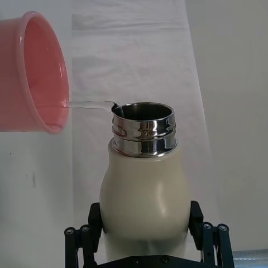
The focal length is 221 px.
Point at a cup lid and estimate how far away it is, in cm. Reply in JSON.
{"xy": [12, 75], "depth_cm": 9.5}
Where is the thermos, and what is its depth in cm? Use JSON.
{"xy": [145, 201], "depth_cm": 14.1}
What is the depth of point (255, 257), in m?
0.659
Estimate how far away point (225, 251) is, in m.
0.139
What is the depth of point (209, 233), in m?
0.147
